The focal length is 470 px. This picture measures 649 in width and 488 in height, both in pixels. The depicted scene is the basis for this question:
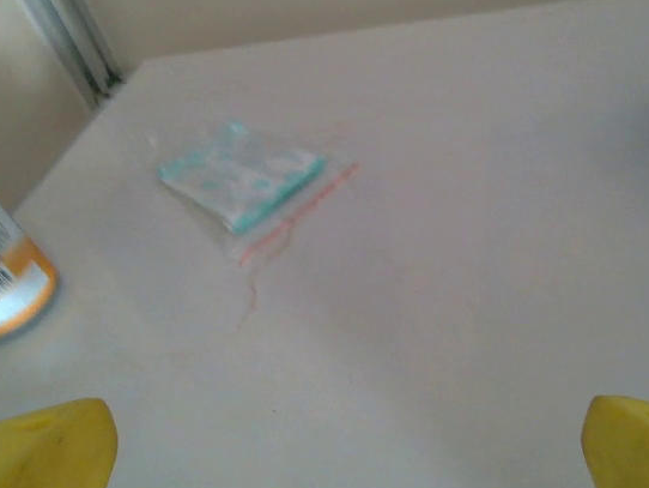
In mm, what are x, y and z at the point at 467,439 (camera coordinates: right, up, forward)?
(47, -64, 152)

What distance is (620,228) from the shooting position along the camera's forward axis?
0.202 m

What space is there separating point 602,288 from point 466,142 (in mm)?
118

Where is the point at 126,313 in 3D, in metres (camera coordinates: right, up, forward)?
(-0.093, -0.033, 0.224)

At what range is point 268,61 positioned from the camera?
402mm

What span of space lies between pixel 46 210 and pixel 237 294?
166mm

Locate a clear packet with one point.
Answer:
[242,175]

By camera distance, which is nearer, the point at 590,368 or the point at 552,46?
the point at 590,368

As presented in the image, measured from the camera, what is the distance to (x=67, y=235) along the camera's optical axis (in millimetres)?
277

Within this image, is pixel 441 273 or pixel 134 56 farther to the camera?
pixel 134 56

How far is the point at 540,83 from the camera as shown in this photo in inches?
11.72

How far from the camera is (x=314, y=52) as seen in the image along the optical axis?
15.71 inches

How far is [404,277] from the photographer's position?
0.676 feet

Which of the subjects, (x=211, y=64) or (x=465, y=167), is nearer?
(x=465, y=167)

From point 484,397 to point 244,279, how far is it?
0.118 meters

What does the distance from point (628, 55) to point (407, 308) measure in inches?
9.80

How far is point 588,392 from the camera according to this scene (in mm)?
155

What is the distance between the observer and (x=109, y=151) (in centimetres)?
34.2
